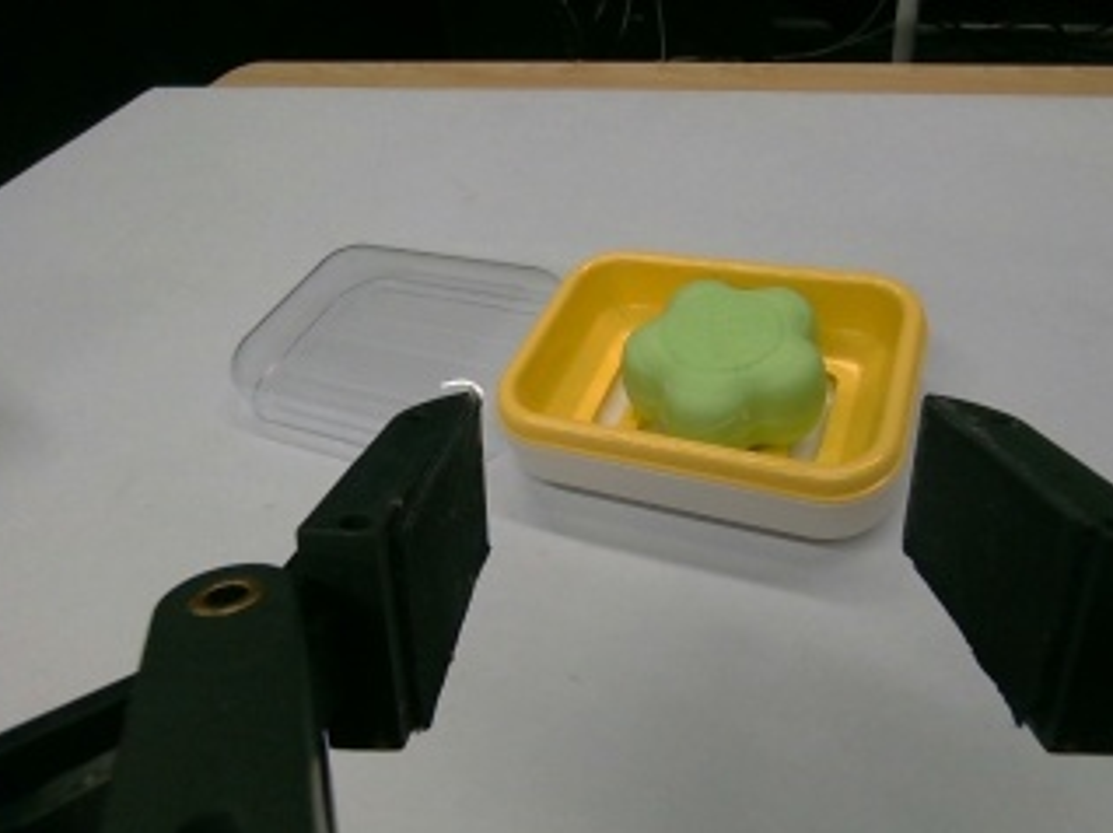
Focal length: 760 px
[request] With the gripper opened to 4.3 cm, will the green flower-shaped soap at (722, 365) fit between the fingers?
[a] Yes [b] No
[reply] b
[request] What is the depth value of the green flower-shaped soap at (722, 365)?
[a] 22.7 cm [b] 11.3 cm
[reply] a
